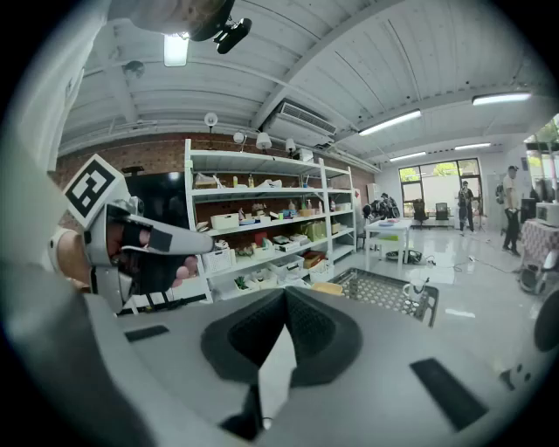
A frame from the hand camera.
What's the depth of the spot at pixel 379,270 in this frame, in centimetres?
191.8 cm
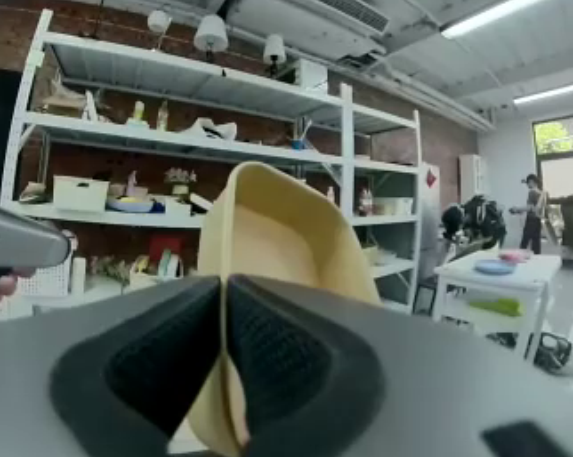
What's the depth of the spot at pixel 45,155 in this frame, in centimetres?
124.5 cm
